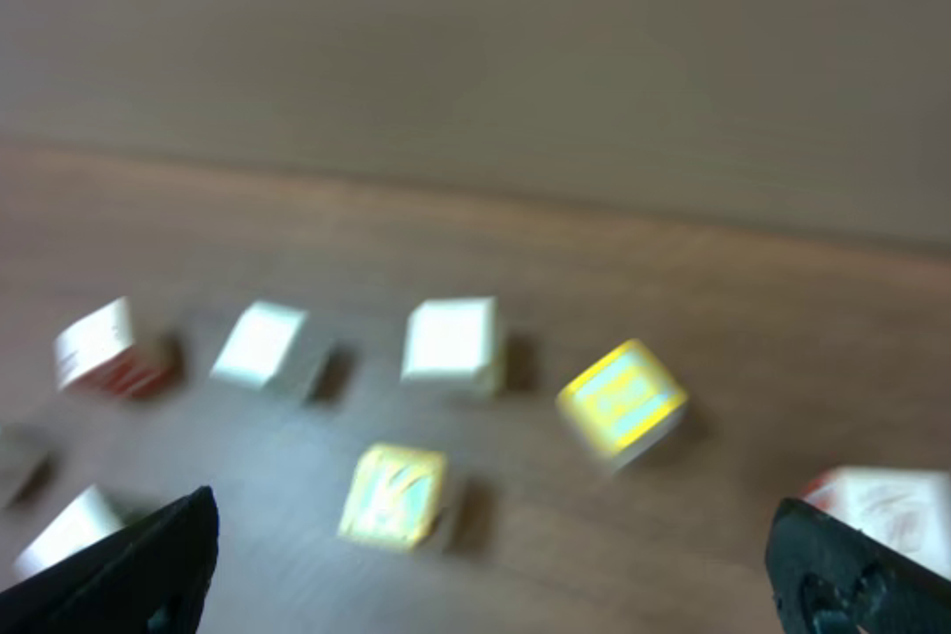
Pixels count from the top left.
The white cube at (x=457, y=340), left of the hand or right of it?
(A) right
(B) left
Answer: (B) left
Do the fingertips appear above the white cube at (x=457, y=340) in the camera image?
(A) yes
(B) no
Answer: (B) no
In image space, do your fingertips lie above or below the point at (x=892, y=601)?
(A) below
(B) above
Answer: (B) above
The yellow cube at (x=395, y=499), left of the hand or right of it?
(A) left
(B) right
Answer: (A) left
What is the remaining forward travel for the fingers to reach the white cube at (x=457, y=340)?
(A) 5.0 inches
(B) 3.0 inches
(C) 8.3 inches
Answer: (A) 5.0 inches
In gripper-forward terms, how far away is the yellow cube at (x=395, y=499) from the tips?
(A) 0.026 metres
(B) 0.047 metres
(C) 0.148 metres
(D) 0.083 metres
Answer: (D) 0.083 metres
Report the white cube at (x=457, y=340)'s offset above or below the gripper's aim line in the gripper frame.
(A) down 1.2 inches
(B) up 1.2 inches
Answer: (A) down 1.2 inches
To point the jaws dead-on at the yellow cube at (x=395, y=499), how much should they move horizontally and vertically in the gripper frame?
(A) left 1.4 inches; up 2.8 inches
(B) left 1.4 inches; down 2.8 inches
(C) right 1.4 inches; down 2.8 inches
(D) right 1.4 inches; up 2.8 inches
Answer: (B) left 1.4 inches; down 2.8 inches
